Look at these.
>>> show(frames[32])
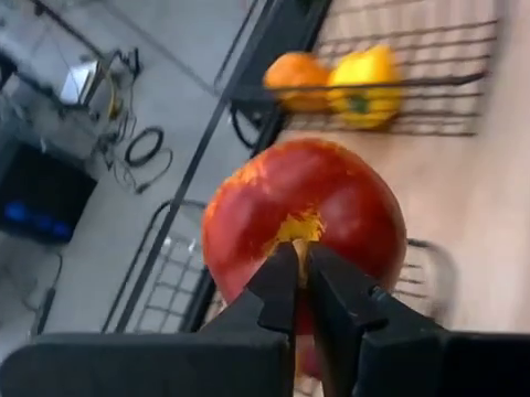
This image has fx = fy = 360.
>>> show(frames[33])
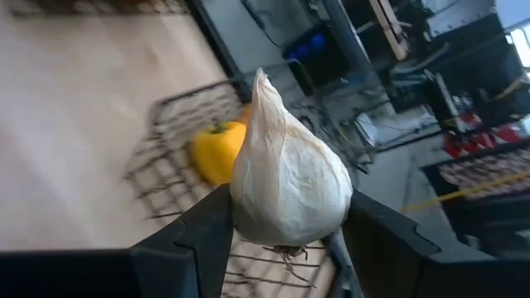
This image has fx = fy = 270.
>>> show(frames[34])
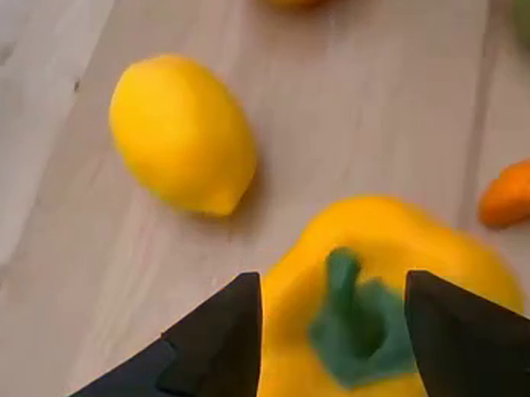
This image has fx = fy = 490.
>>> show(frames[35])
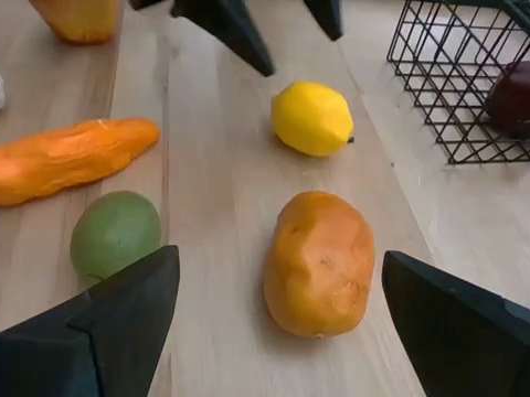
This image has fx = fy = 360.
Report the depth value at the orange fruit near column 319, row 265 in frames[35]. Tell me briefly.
Around 0.6 ft.
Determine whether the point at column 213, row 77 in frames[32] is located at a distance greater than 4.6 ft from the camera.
Yes
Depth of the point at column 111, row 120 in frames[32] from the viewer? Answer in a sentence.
The depth is 8.7 ft.
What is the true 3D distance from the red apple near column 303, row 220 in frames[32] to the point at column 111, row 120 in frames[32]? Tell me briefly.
Estimated: 9.4 ft.
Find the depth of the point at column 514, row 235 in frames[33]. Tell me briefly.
Around 12.8 ft.
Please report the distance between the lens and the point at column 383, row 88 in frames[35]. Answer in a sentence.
It's about 1.2 ft away.
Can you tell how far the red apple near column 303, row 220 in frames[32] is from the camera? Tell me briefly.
Roughly 0.4 ft.
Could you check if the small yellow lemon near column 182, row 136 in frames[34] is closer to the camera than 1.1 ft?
Yes
